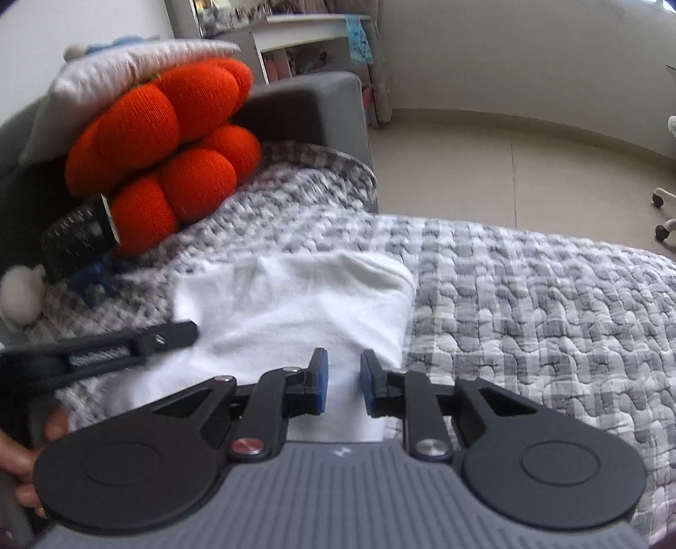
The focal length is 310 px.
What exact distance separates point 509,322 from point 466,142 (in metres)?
1.536

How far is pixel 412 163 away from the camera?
4.449 feet

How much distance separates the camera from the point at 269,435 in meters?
0.061

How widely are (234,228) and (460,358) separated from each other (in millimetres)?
318

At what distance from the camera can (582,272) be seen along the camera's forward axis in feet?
0.732

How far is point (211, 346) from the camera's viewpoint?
0.662 ft

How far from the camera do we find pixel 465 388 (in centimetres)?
7.9

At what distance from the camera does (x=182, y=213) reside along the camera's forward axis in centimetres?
39.6

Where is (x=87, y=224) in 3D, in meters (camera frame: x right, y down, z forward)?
(-0.331, -0.074, 0.310)

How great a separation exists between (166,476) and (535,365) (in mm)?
218

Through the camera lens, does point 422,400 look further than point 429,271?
No

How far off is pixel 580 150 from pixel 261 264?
1.830 meters

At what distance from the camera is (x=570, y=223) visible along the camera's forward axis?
874 mm

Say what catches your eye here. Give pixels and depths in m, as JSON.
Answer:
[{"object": "white garment", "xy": [296, 313], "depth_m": 0.207}]

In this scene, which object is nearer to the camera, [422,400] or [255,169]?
[422,400]

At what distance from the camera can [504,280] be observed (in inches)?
9.42

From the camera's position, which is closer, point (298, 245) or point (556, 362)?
point (556, 362)

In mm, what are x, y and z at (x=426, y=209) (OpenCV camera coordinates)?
(310, -255, 1074)
